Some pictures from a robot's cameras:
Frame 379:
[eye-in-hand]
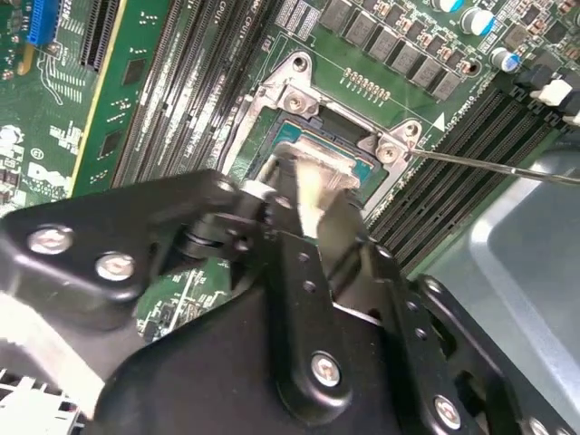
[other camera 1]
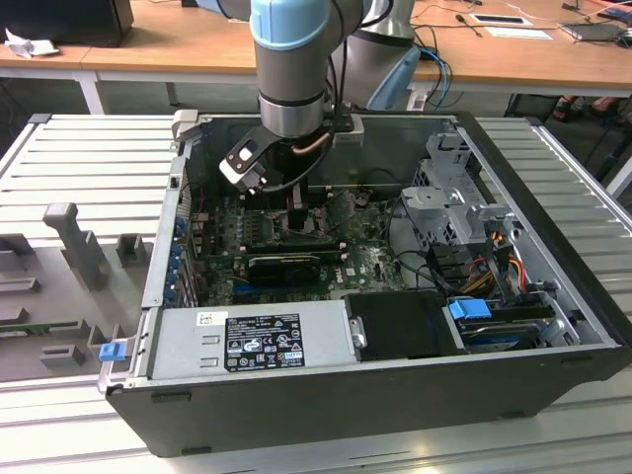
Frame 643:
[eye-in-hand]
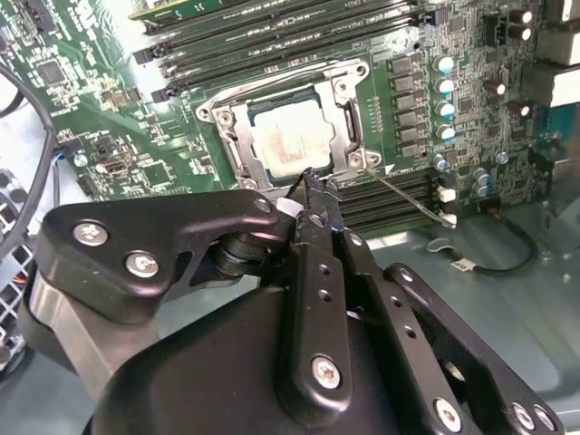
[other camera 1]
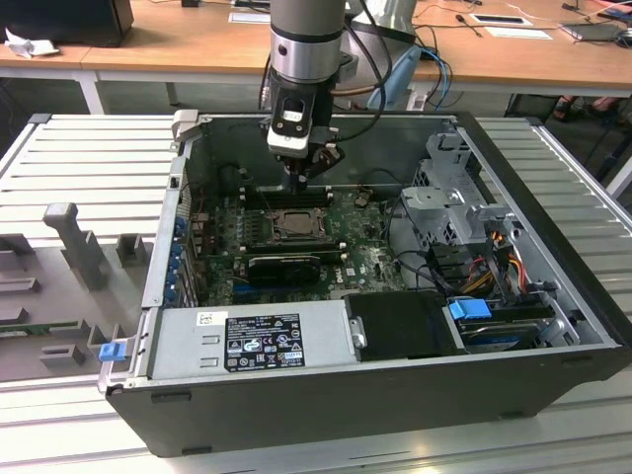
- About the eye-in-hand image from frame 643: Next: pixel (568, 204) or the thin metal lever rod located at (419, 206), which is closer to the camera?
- pixel (568, 204)
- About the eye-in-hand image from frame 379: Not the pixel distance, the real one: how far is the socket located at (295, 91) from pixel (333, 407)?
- roughly 4.5 inches
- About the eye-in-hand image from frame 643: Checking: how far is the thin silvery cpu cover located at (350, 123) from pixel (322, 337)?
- roughly 6.6 inches
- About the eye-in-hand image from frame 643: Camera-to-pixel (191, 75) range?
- roughly 7.8 inches
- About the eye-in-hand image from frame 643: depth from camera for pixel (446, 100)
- roughly 8.3 inches
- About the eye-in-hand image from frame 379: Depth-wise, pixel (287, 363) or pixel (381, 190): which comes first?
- pixel (287, 363)
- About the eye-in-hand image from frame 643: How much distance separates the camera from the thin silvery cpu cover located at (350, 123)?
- roughly 8.4 inches
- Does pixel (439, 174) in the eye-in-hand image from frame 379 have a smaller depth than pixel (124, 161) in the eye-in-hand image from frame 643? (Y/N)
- Y
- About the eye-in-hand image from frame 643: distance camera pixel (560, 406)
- roughly 5.9 inches
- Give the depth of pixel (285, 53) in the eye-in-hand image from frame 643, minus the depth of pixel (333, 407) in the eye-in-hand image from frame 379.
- 5.4 inches
